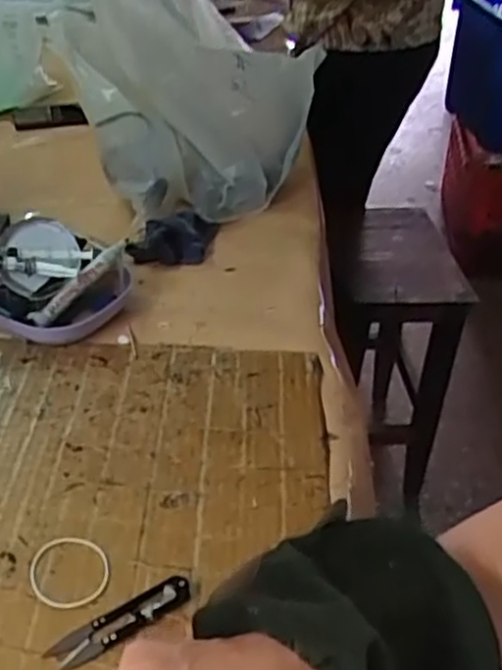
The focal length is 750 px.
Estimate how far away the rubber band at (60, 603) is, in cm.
51.7
